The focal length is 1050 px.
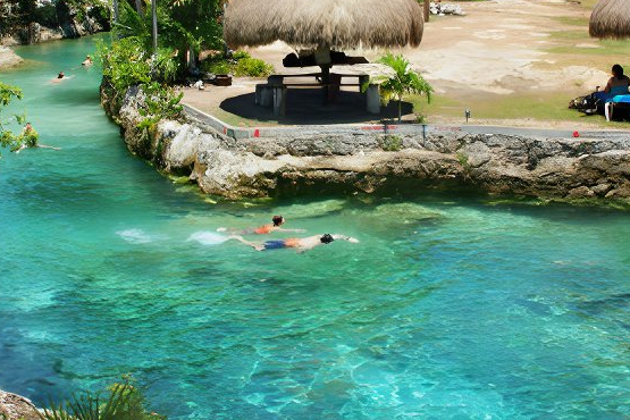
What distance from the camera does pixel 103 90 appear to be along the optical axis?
28268mm

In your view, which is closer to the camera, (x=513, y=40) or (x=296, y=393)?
(x=296, y=393)

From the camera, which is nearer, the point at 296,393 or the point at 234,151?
the point at 296,393

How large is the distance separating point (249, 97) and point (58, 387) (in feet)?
41.2

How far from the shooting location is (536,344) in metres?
13.8

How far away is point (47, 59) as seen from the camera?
125ft

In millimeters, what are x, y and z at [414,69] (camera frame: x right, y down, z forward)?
(2507, -3534, 26392)

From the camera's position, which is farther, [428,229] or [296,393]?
[428,229]

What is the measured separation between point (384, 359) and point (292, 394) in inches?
60.3

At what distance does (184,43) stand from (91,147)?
11.9ft

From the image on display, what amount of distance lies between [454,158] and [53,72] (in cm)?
1932

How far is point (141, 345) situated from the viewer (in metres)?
13.7

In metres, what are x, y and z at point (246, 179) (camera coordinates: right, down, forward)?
(-1.30, -0.58, 20.09)

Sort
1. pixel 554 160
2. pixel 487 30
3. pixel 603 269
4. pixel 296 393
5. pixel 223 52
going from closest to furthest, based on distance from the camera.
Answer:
pixel 296 393
pixel 603 269
pixel 554 160
pixel 223 52
pixel 487 30

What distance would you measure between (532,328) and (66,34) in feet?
112

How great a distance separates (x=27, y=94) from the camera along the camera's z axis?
31077 millimetres

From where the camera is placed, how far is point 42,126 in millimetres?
26766

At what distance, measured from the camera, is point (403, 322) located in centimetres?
1456

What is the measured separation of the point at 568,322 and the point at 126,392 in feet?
26.4

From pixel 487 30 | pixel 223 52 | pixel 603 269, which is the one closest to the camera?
pixel 603 269

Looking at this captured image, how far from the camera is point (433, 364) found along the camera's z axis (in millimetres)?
13284

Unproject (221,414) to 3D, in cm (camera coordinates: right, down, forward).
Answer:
(-104, 225, 1191)

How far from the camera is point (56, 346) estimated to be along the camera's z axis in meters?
13.7
